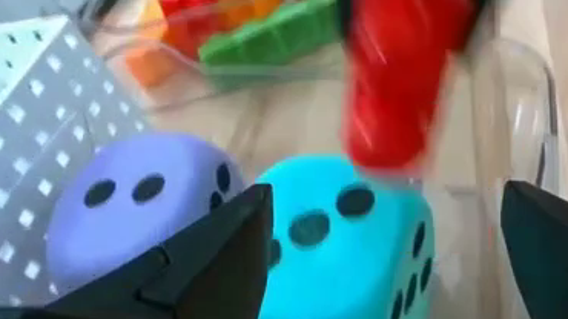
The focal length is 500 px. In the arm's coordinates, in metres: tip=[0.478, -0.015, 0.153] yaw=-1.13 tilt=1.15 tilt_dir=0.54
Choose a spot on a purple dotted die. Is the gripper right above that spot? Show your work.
Purple dotted die: pixel (143, 195)
Where the gripper would land: below the image
Error right in the image ≈ -0.127 m
Error up in the image ≈ 0.078 m
Image right, in the arm's axes = (cos(yaw), sin(yaw)) = (cos(-1.13), sin(-1.13)) = (0.427, -0.904)
Image up, in the arm's axes = (-sin(yaw), cos(yaw)) = (0.904, 0.427)
Move = error right * image right + error up * image up = -0.127 * (0.427, -0.904) + 0.078 * (0.904, 0.427) = (0.016, 0.148) m
Target = tip + move = (0.478, -0.015) + (0.016, 0.148) = (0.494, 0.133) m
Length of the move = sqrt(0.016^2 + 0.148^2) = 0.149 m
Lined up (within 0.02 m)? 0.149 >= 0.02, so no
